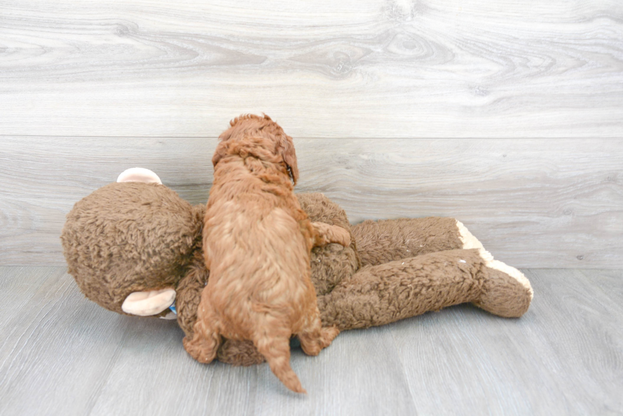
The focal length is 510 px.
### how wide the stuffed animal at (347, 283) is?
The true width of the stuffed animal at (347, 283) is 252 mm.

### What's the depth to the brown puppy at (260, 252)?
The estimated depth of the brown puppy at (260, 252) from the camera is 613 mm.

### i need the depth for the stuffed animal at (347, 283)
From where the picture was taken, the stuffed animal at (347, 283) is about 758 mm away.

### How much does the stuffed animal at (347, 283) measure along its longest side?
Lengthwise, the stuffed animal at (347, 283) comes in at around 677 mm.

